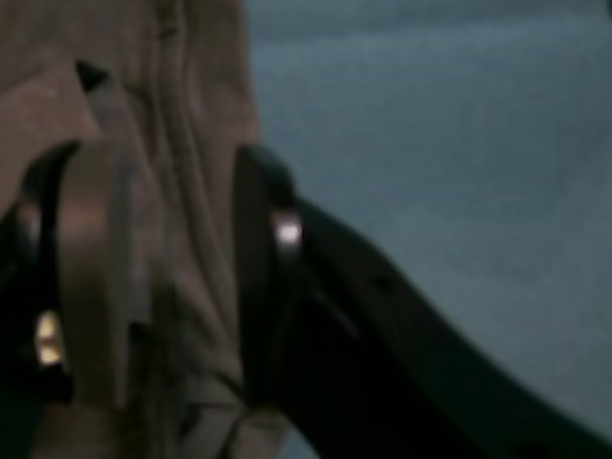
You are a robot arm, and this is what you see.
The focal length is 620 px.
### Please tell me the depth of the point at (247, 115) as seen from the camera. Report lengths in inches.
6.8 inches

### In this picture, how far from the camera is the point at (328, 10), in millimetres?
178 millimetres

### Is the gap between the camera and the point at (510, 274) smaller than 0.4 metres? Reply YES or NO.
YES

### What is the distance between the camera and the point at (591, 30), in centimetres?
17.4 centimetres

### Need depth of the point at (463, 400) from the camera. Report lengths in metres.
0.066 metres

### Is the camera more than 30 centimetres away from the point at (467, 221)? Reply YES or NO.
NO

